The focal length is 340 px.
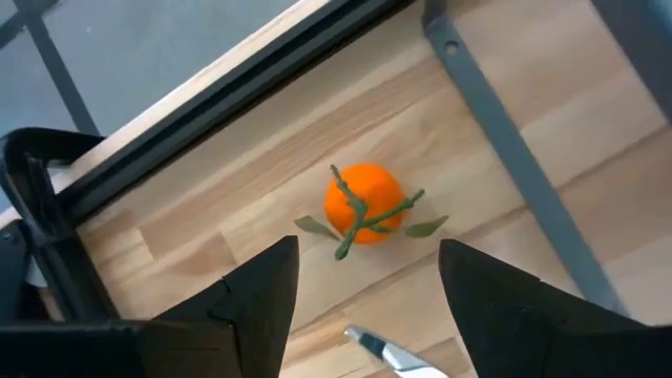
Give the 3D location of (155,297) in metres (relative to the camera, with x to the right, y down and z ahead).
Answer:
(-0.129, 0.074, 0.238)

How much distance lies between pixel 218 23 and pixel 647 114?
1181 millimetres

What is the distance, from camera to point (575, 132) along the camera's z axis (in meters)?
0.186

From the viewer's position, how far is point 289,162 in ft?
0.711

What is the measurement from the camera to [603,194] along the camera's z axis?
184 millimetres

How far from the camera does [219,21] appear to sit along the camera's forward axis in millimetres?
1092

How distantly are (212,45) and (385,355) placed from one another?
1.147 m

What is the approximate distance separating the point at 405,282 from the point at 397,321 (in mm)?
25

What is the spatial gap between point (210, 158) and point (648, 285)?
0.267m

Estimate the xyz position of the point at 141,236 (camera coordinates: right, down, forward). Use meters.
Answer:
(-0.140, 0.031, 0.239)

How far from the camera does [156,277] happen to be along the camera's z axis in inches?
9.34

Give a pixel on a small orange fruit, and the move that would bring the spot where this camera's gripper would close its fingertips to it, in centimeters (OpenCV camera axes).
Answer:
[361, 202], offset (0.1, -1.4, 6.5)

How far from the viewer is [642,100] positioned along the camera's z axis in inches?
7.06

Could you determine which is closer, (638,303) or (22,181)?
(638,303)

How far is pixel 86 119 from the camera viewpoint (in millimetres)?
1209

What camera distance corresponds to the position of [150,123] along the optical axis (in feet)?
0.725

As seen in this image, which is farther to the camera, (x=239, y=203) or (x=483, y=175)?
(x=239, y=203)

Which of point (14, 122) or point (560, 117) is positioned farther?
point (14, 122)
